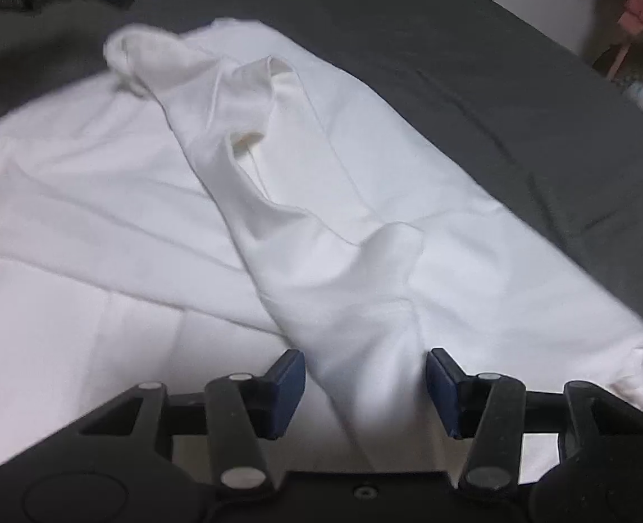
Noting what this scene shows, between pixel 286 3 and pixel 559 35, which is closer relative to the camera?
pixel 286 3

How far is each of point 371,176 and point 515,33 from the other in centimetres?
41.8

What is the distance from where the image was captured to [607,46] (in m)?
1.381

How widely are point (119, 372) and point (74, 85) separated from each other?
0.996 feet

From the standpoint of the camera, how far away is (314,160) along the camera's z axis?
0.218 m

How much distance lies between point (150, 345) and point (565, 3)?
1.754 meters

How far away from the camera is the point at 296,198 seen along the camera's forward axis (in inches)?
8.15

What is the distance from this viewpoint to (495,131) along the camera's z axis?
31.4 centimetres

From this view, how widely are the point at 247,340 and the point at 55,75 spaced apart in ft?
1.241

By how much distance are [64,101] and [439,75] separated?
35.3cm

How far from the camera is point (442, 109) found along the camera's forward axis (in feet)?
1.074

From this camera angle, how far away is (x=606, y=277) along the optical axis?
23.6cm

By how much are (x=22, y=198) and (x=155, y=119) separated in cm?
11.2

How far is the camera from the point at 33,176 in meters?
0.243

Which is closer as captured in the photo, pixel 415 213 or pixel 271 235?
pixel 271 235

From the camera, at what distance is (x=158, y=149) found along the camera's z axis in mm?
261

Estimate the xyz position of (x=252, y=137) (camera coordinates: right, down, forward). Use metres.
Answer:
(-0.037, -0.065, 0.214)

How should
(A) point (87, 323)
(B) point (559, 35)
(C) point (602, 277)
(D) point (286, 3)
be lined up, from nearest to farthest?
1. (A) point (87, 323)
2. (C) point (602, 277)
3. (D) point (286, 3)
4. (B) point (559, 35)

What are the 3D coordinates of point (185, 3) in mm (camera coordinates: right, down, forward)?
(-186, -332, 449)

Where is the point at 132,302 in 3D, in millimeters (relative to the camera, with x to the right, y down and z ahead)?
(-96, 20, 196)

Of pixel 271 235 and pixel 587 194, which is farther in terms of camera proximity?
pixel 587 194

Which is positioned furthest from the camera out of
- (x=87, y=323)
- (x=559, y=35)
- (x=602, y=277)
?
(x=559, y=35)

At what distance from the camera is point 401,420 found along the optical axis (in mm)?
140
